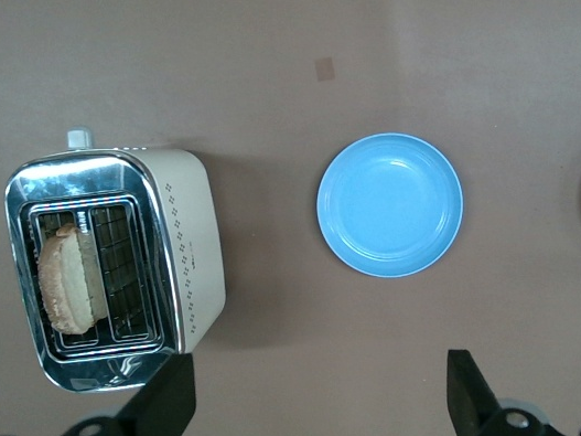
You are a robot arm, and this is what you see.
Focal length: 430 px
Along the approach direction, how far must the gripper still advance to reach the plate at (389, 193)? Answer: 435 mm
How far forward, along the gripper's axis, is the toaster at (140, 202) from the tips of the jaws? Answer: 256 mm
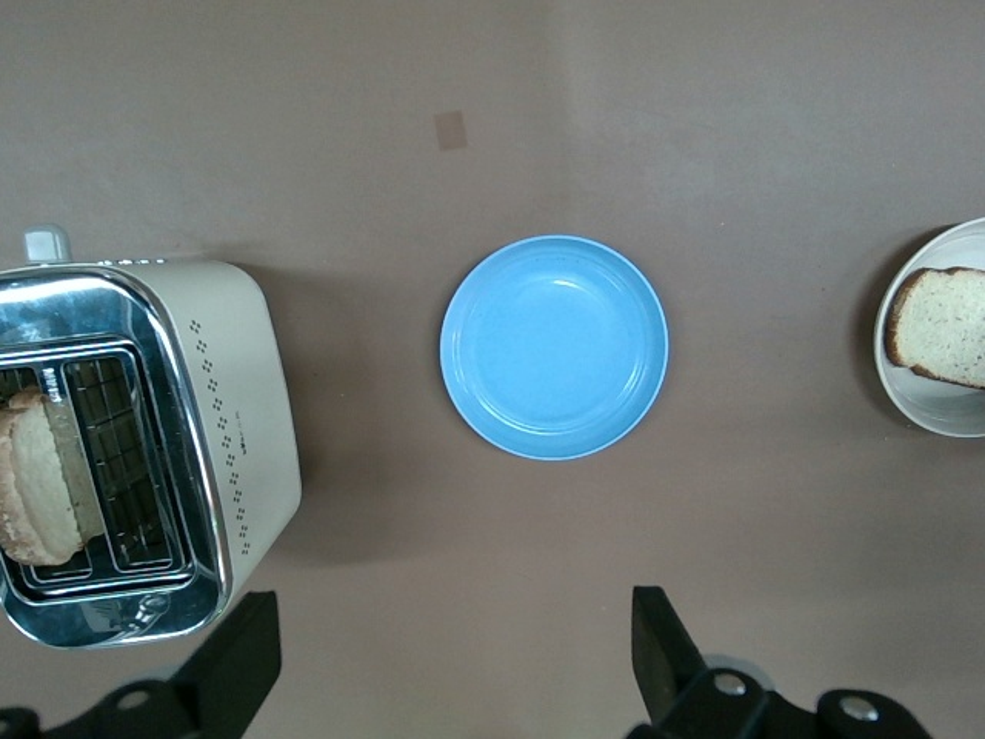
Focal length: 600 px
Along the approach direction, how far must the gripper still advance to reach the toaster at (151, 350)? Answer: 194 mm
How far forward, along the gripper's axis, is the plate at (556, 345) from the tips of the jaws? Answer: 376 mm
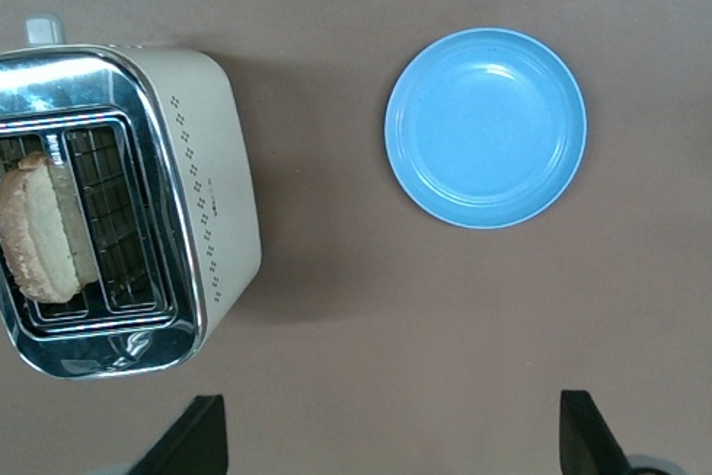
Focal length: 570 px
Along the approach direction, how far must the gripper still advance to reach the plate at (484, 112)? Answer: 413 mm
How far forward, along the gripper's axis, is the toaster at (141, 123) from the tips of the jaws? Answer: 233 mm
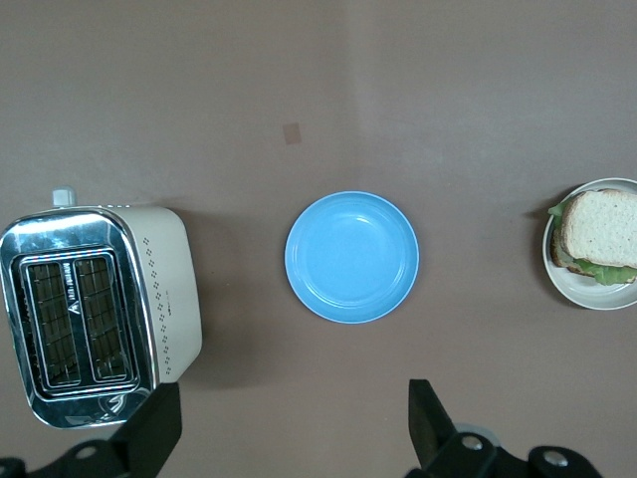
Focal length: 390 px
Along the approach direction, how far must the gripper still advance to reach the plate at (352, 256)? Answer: 426 mm
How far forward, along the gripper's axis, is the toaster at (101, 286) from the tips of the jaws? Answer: 276 mm
